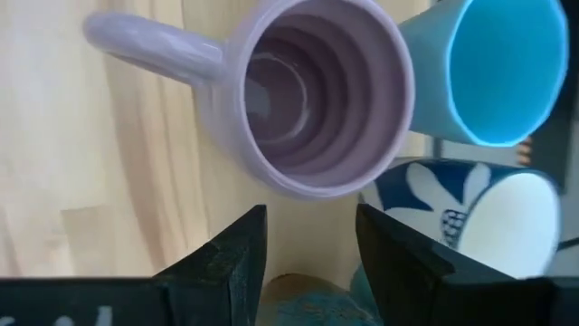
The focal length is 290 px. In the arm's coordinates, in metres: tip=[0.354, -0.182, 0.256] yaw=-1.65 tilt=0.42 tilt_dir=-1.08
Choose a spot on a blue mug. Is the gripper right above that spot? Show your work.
Blue mug: pixel (493, 67)
Spot straight below the gripper: (301, 205)
Gap right in the picture ≈ 0.148 m
Gap up in the picture ≈ 0.070 m
Picture right, in the arm's axes = (cos(yaw), sin(yaw)) = (cos(-1.65), sin(-1.65)) = (-0.079, -0.997)
Picture up, in the arm's axes = (-sin(yaw), cos(yaw)) = (0.997, -0.079)
Move = gap right × picture right + gap up × picture up = 0.148 × (-0.079, -0.997) + 0.070 × (0.997, -0.079) = (0.058, -0.153) m
Goal = tip + move = (0.354, -0.182) + (0.058, -0.153) = (0.412, -0.335) m
Distance to move = √(0.058² + (-0.153)²) = 0.164 m
Lined up (within 0.02 m)? 0.164 ≥ 0.02, so no
